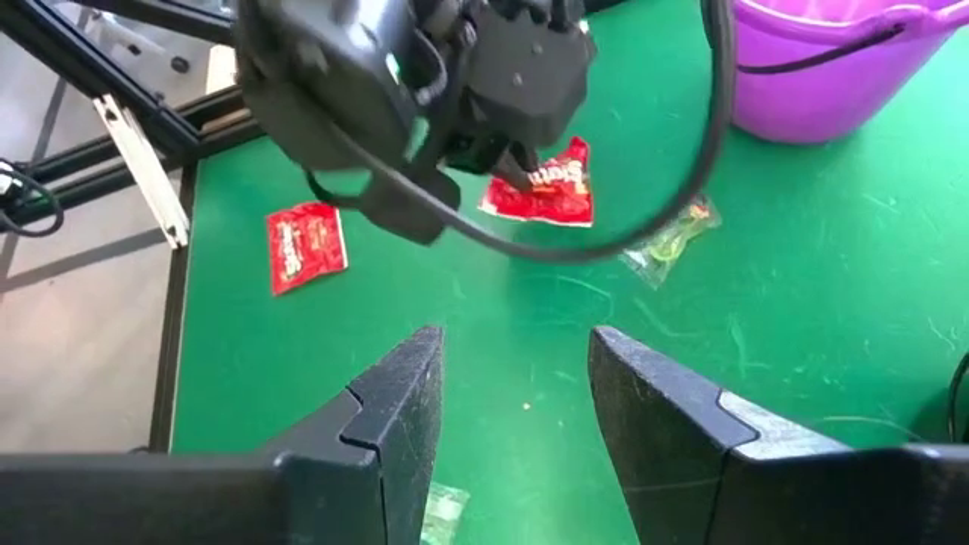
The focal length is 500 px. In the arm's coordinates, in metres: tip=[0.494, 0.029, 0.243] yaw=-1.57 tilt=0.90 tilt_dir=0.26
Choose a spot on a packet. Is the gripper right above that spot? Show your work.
Packet: pixel (308, 249)
Spot straight below the gripper: (612, 473)
Error right in the image ~ -0.243 m
Error up in the image ~ 0.191 m
Image right, in the arm's axes = (cos(yaw), sin(yaw)) = (cos(-1.57), sin(-1.57)) = (0.001, -1.000)
Image up, in the arm's axes = (-sin(yaw), cos(yaw)) = (1.000, 0.001)
Move = error right * image right + error up * image up = -0.243 * (0.001, -1.000) + 0.191 * (1.000, 0.001) = (0.191, 0.243) m
Target = tip + move = (0.494, 0.029) + (0.191, 0.243) = (0.685, 0.272) m
Distance to move = sqrt(0.191**2 + 0.243**2) = 0.309 m
Lined up (within 0.02 m)? 0.309 >= 0.02, so no
